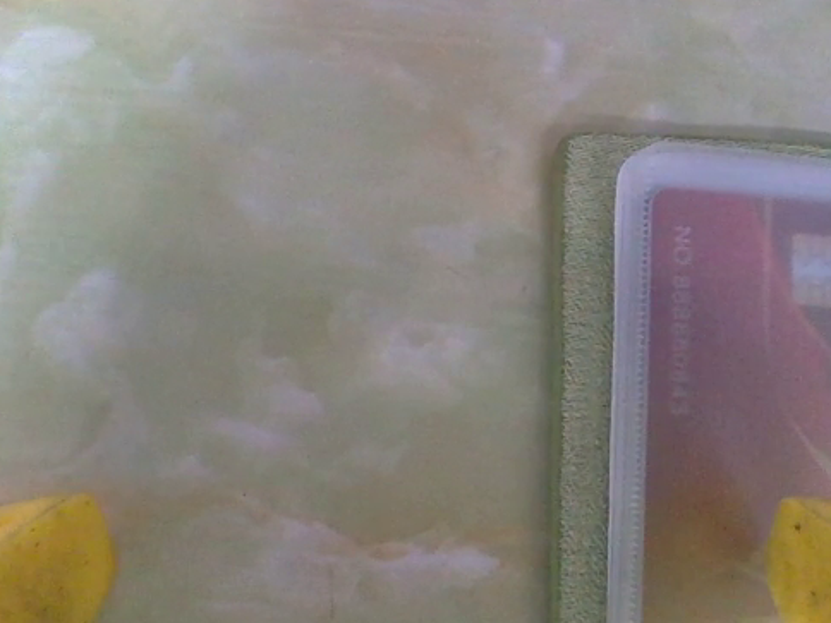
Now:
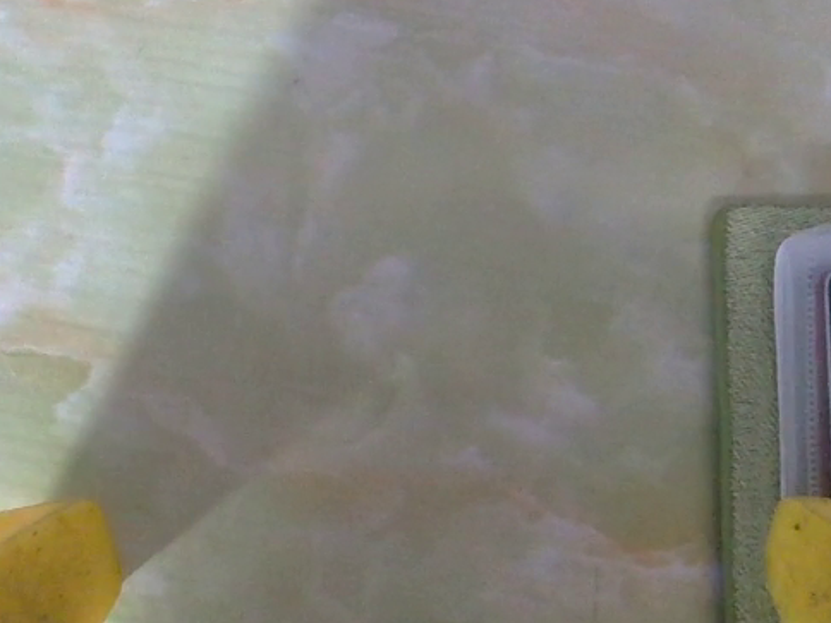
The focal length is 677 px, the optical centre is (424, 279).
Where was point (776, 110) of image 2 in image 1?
[495, 87]
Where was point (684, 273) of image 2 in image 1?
[405, 259]
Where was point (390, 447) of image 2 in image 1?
[104, 464]
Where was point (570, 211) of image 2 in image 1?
[282, 208]
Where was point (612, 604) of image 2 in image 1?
[348, 602]
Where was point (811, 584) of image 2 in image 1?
on the gripper
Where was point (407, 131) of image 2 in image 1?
[106, 142]
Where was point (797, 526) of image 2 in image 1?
on the gripper
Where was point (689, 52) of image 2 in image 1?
[400, 36]
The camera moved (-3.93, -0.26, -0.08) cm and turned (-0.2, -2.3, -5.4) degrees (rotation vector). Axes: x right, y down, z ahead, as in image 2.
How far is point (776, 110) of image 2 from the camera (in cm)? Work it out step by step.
Same point in image 1: (495, 87)
Lens distortion: small
Without the rotation = (495, 87) rotated by (0.2, 2.3, 5.4) degrees = (541, 92)
Disparity in x = 541 - 776 = -235 px
Pixels from centre = 541 - 424 = 117 px
Depth = (focal length · move right - pixels from centre · move ahead) / disparity = (677 · (-3.93) - 117 · (-0.08)) / (-235) = (-2660.61 - (-9.36)) / (-235) = -2651.25 / (-235) = 11.3 cm
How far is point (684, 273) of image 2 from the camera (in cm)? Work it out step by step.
Same point in image 1: (405, 259)
Lens distortion: small
Without the rotation = (405, 259) rotated by (0.2, 2.3, 5.4) degrees = (434, 256)
Disparity in x = 434 - 684 = -250 px
Pixels from centre = 434 - 424 = 10 px
Depth = (focal length · move right - pixels from centre · move ahead) / disparity = (677 · (-3.93) - 10 · (-0.08)) / (-250) = (-2660.61 - (-0.8)) / (-250) = -2659.81 / (-250) = 10.6 cm
